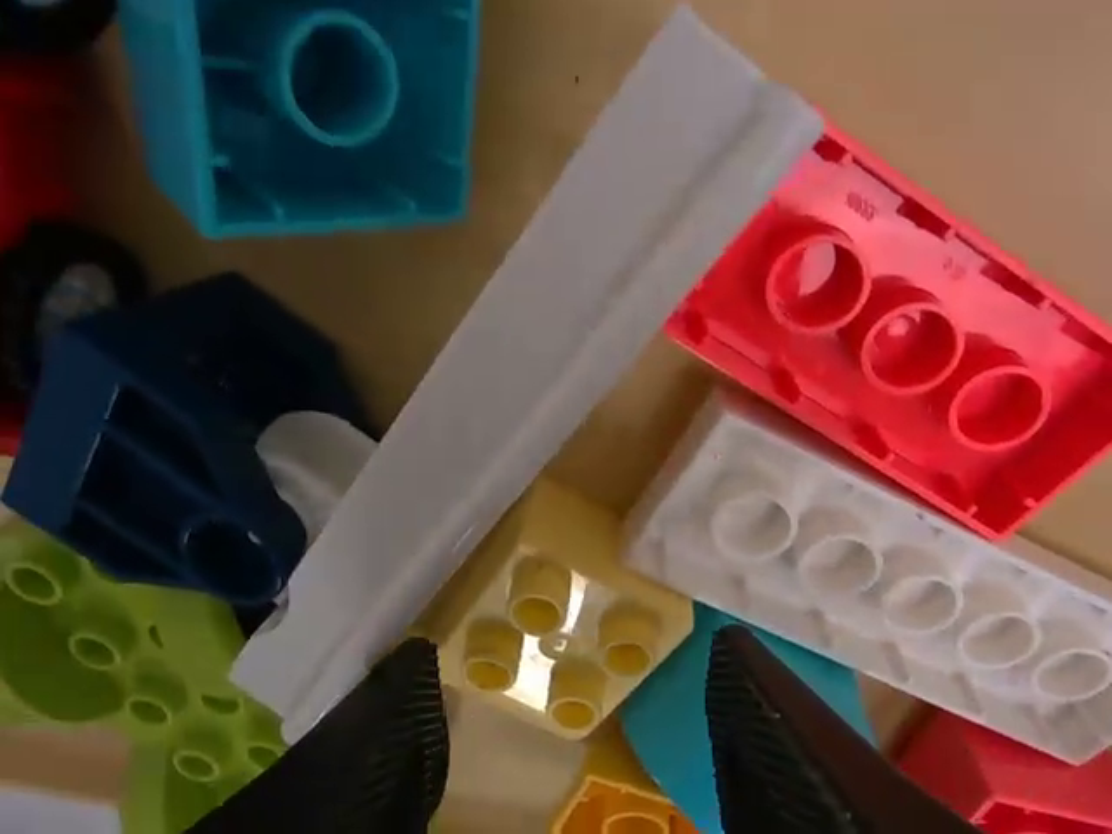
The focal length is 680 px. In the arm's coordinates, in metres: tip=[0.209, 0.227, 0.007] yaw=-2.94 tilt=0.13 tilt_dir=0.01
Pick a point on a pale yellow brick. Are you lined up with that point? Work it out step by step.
Pale yellow brick: at (600, 635)
Spot straight below the gripper: (585, 605)
Gap right in the image ≈ 0.002 m
Gap up in the image ≈ -0.005 m
Image right, in the arm's axes = (cos(yaw), sin(yaw)) = (cos(-2.94), sin(-2.94)) = (-0.980, -0.200)
Image up, in the arm's axes = (-sin(yaw), cos(yaw)) = (0.200, -0.980)
Move = gap right × image right + gap up × image up = 0.002 × (-0.980, -0.200) + (-0.005) × (0.200, -0.980) = (-0.003, 0.004) m
Target = tip + move = (0.209, 0.227) + (-0.003, 0.004) = (0.206, 0.231) m
Distance to move = √((-0.003)² + 0.004²) = 0.005 m
Lined up (within 0.02 m)? 0.005 < 0.02, so yes
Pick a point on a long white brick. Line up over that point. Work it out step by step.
Long white brick: at (834, 563)
Spot straight below the gripper: (585, 605)
Gap right in the image ≈ 0.039 m
Gap up in the image ≈ 0.005 m
Image right, in the arm's axes = (cos(yaw), sin(yaw)) = (cos(-2.94), sin(-2.94)) = (-0.980, -0.200)
Image up, in the arm's axes = (-sin(yaw), cos(yaw)) = (0.200, -0.980)
Move = gap right × image right + gap up × image up = 0.039 × (-0.980, -0.200) + 0.005 × (0.200, -0.980) = (-0.037, -0.013) m
Target = tip + move = (0.209, 0.227) + (-0.037, -0.013) = (0.172, 0.214) m
Distance to move = √((-0.037)² + (-0.013)²) = 0.039 m
Lined up to begin with (within 0.02 m)? 0.039 ≥ 0.02, so no
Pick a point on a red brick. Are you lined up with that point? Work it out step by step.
Red brick: at (913, 339)
Spot straight below the gripper: (585, 605)
Gap right in the image ≈ 0.045 m
Gap up in the image ≈ 0.043 m
Image right, in the arm's axes = (cos(yaw), sin(yaw)) = (cos(-2.94), sin(-2.94)) = (-0.980, -0.200)
Image up, in the arm's axes = (-sin(yaw), cos(yaw)) = (0.200, -0.980)
Move = gap right × image right + gap up × image up = 0.045 × (-0.980, -0.200) + 0.043 × (0.200, -0.980) = (-0.036, -0.051) m
Target = tip + move = (0.209, 0.227) + (-0.036, -0.051) = (0.173, 0.176) m
Distance to move = √((-0.036)² + (-0.051)²) = 0.062 m
Lined up (within 0.02 m)? 0.062 ≥ 0.02, so no
